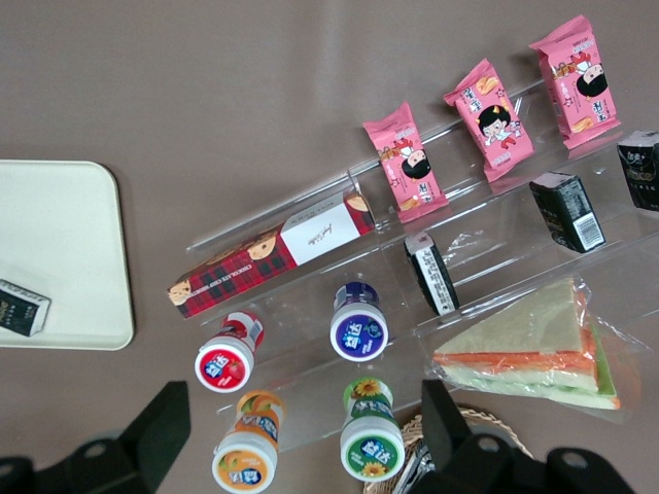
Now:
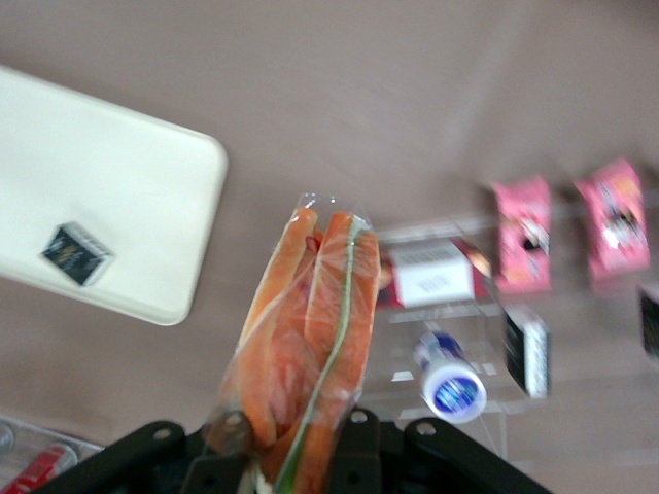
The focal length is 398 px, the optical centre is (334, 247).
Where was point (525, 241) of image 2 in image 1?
[409, 169]
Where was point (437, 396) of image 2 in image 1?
[342, 339]
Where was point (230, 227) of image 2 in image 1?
[143, 241]
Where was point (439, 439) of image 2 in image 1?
on the gripper
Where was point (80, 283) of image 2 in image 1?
[27, 333]
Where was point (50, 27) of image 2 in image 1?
out of view
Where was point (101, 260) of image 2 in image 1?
[38, 307]
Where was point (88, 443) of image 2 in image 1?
hidden
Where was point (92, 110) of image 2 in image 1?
out of view
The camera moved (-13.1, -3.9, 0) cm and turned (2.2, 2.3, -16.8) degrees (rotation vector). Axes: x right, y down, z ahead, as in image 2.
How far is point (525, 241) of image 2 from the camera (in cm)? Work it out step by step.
In image 1: (409, 169)
Lens distortion: small
Without the rotation = (409, 169) rotated by (-2.2, -2.3, 16.8) degrees = (409, 207)
Disparity in x = 409 - 525 = -116 px
Pixels from centre = 409 - 334 = 75 px
Depth = (focal length × move right - pixels from centre × move ahead) / disparity = (398 × (-13.1) - 75 × 0) / (-116) = (-5213.8 - 0) / (-116) = -5213.8 / (-116) = 44.9 cm
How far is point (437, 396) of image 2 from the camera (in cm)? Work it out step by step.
In image 1: (342, 339)
Lens distortion: small
Without the rotation = (342, 339) rotated by (-2.2, -2.3, 16.8) degrees = (297, 351)
Disparity in x = 297 - 437 = -140 px
Pixels from centre = 297 - 334 = -37 px
Depth = (focal length × move right - pixels from centre × move ahead) / disparity = (398 × (-13.1) - (-37) × 0) / (-140) = (-5213.8 - 0) / (-140) = -5213.8 / (-140) = 37.2 cm
